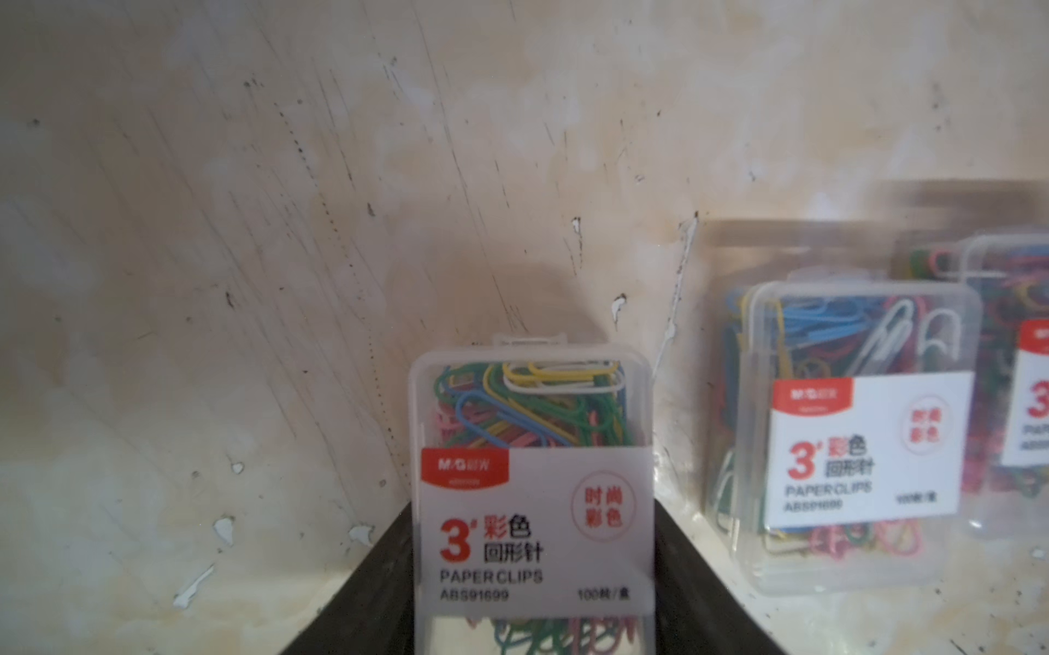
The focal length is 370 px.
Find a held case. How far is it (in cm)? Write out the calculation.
Location: (533, 498)
Endpoints: (411, 498), (653, 495)
Apparent span = sqrt((653 - 411)**2 + (498 - 495)**2) = 242 px
Actual span ~ 4.7 cm
Depth = focal length * actual span / apparent span = 370 * 4.7 / 242 = 7.2 cm
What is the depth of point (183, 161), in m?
0.09
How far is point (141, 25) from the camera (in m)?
0.08
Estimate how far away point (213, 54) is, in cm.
8.3
